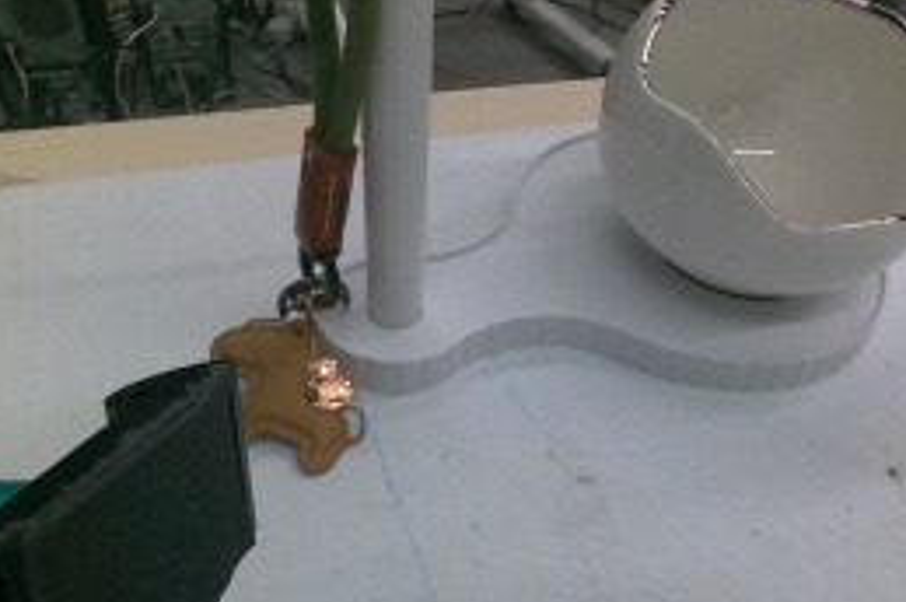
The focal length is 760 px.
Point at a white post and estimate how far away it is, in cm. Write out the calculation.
Pixel: (397, 103)
Edges: (364, 127), (427, 130)
Span in the image = sqrt((427 - 364)^2 + (130 - 127)^2) = 63 px
Real span ≈ 1.8 cm
Depth = focal length * real span / span in the image = 760 * 1.8 / 63 = 21.7 cm
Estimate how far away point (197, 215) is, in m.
0.320
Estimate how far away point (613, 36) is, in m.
2.061
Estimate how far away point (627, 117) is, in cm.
26.9
